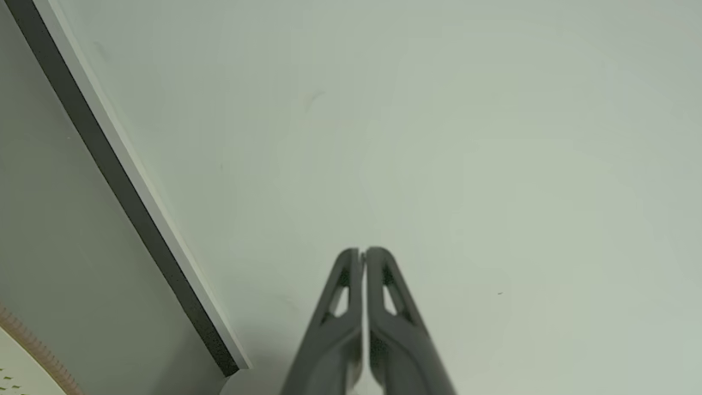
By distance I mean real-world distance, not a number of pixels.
Can you estimate how far point (564, 368) is from point (280, 213)? No need to be exact.
Answer: around 24 in
Which is the far one, point (533, 355) or point (482, 143)?
Answer: point (533, 355)
Give the depth of point (564, 368) relative to the camera. No need to be exact.
Answer: around 31 in
